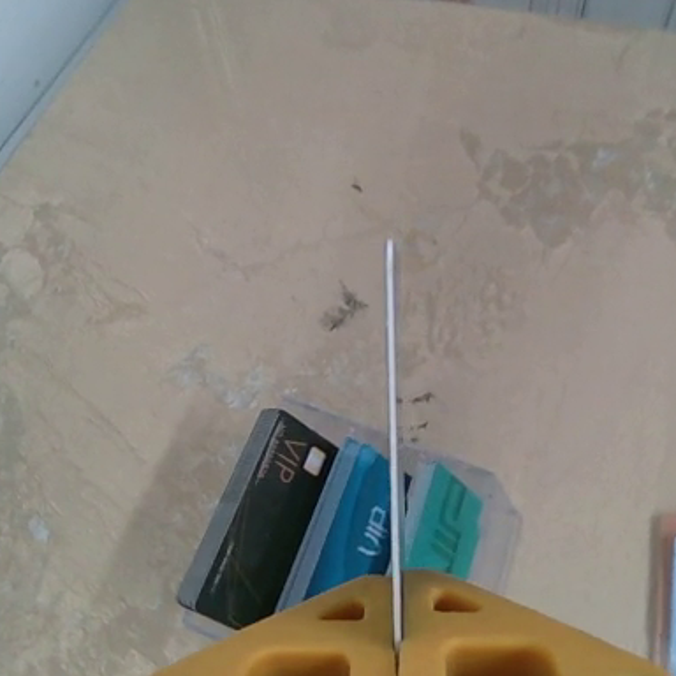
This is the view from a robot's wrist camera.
Q: The length of the dark VIP credit card is what? A rough figure will do.
A: 9 cm
Q: What would you say the width of the dark VIP credit card is? A rough figure will do.
A: 4 cm
